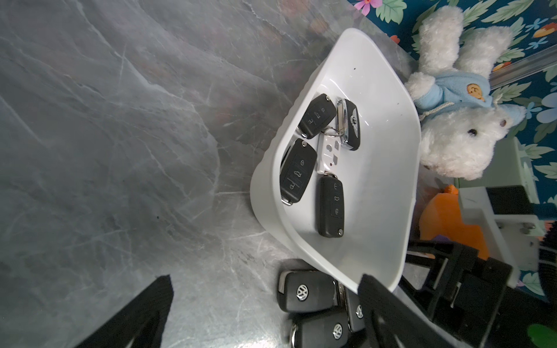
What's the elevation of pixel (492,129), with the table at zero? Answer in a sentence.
It's 10.0 cm up.
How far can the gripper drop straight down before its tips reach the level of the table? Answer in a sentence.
The drop is 8.2 cm.
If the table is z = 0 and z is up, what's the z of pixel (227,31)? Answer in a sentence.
Its height is 0.0 cm.
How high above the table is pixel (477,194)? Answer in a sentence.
It's 11.2 cm up.
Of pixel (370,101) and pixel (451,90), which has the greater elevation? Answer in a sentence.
Pixel (451,90) is higher.
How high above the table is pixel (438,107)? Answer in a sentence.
It's 4.4 cm up.
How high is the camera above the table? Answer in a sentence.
The camera is at 17.3 cm.
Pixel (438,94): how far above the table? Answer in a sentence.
Its height is 5.0 cm.
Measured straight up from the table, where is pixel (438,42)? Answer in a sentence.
Its height is 6.3 cm.
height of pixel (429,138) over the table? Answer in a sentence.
Its height is 3.0 cm.
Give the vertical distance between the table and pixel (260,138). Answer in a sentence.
It's 0.0 cm up.
